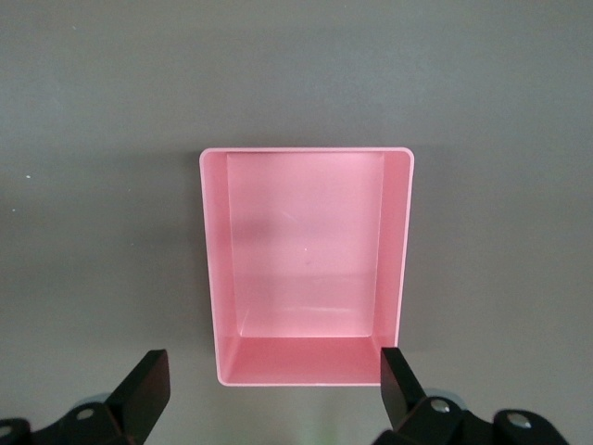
The 3D distance between the spot at pixel 389,190 and the spot at pixel 285,198 comes to 14.5 centimetres.
The spot at pixel 285,198 is at a depth of 51.5 centimetres.
The spot at pixel 540,61 lies at roughly 46.2 centimetres from the camera.
